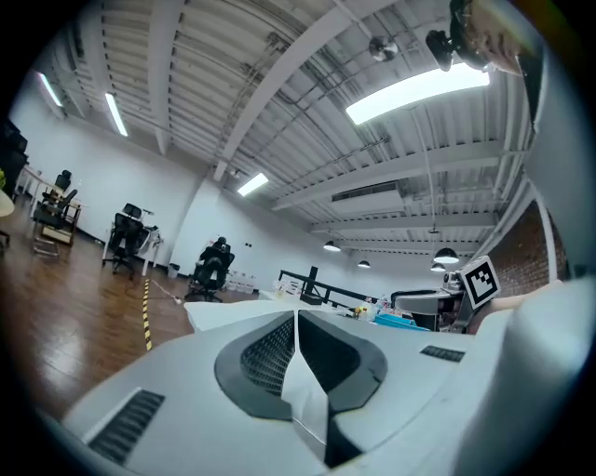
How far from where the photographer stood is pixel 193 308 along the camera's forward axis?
29.0cm

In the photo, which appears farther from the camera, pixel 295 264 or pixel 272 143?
pixel 295 264

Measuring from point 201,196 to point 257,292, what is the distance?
128.36 inches

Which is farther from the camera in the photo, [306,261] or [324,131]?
[306,261]

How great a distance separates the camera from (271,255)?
15.052 feet

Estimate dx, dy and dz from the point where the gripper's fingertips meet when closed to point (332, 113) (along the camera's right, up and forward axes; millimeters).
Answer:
(428, 1616, 1312)

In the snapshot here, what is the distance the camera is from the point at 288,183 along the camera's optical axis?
3322mm

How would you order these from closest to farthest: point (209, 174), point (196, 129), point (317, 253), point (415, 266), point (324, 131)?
1. point (324, 131)
2. point (196, 129)
3. point (209, 174)
4. point (415, 266)
5. point (317, 253)

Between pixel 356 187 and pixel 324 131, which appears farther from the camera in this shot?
pixel 356 187

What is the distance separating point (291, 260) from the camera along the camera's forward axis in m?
5.105

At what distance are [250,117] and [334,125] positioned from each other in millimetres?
1096

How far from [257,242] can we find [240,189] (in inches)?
72.45

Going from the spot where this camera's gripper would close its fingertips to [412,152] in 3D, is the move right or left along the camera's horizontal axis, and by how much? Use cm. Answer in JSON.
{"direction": "right", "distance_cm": 162.1}

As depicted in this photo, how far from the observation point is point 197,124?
1.894 meters

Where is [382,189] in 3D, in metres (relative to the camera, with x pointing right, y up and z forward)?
(1.468, 0.837, 2.190)

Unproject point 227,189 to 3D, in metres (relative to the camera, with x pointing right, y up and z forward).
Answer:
(-1.992, 1.344, 3.615)

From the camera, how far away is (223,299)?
8.980 feet

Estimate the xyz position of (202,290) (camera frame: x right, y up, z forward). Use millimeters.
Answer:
(-1838, -1036, 2301)

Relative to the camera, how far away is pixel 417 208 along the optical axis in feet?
8.482

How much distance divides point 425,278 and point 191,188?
294.93 inches

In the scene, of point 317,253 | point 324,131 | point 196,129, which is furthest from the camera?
point 317,253

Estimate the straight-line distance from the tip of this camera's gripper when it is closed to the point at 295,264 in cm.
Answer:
522.3

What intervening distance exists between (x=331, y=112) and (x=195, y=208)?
3.493 m

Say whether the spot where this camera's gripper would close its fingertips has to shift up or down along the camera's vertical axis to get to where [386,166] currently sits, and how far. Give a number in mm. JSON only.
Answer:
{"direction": "up", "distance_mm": 1123}

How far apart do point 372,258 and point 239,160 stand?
17.690 feet

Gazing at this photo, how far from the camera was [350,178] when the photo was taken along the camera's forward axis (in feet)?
7.563

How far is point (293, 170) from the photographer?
109.63 inches
